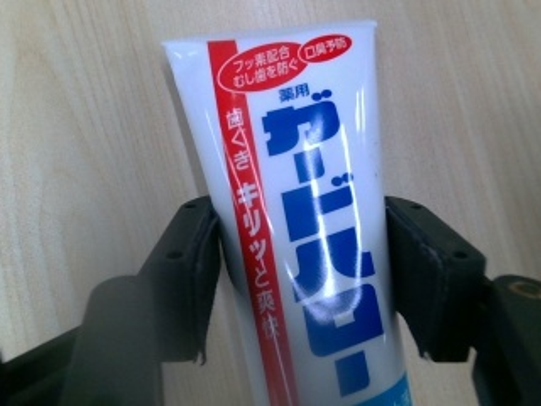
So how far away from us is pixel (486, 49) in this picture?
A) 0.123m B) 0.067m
A
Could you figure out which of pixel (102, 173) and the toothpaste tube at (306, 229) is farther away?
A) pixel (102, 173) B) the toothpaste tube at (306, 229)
A
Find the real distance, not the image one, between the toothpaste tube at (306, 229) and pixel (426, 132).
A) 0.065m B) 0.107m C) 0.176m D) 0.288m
A
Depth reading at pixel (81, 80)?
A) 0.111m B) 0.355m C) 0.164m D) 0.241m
A
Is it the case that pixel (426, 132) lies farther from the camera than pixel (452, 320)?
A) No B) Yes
B
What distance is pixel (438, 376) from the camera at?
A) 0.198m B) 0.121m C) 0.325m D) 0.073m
B
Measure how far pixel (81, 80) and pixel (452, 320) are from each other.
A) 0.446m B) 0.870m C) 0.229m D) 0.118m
D
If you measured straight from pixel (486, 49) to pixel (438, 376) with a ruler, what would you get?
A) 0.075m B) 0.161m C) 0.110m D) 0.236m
C
